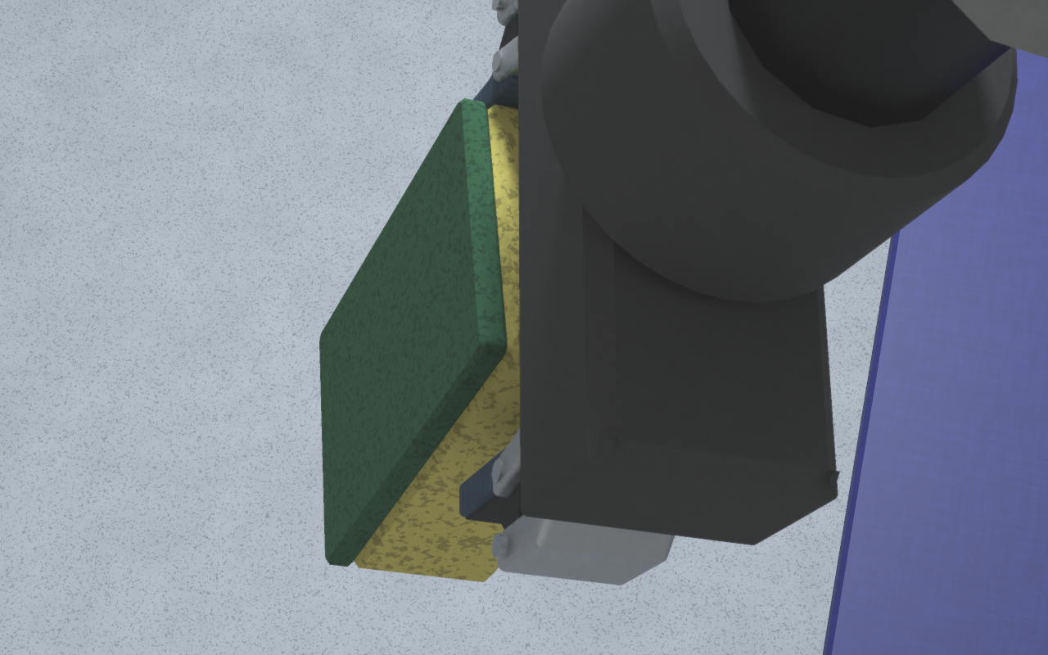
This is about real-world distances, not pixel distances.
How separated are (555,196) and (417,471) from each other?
95 millimetres

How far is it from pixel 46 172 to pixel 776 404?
1499 millimetres

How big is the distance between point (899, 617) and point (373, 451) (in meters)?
0.32

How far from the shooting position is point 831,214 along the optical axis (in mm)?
326

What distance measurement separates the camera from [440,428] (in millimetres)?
430

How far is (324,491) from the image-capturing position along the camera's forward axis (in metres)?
0.49

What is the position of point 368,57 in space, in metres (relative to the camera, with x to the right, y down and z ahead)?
(-0.137, -0.238, 1.841)

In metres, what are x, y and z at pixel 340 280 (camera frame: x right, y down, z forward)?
(-0.151, -0.039, 1.715)

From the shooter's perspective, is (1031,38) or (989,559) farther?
(989,559)

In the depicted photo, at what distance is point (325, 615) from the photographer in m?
1.55

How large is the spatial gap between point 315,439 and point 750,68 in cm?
133.6

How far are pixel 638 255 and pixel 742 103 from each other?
0.04 m

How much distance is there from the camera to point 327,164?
5.836ft

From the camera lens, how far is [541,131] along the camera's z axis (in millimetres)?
383

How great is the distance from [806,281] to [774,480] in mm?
34

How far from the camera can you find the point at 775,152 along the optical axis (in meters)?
0.32

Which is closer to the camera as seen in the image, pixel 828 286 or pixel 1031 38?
pixel 1031 38

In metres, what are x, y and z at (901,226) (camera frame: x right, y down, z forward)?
(0.062, -0.017, 0.342)

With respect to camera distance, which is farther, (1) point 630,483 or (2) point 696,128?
(1) point 630,483

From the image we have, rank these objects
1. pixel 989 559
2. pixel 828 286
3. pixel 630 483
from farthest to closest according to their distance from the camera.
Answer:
1. pixel 828 286
2. pixel 989 559
3. pixel 630 483

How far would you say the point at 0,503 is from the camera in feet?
5.28

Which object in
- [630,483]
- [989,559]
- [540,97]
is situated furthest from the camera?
[989,559]

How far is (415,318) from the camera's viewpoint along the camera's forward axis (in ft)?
1.46
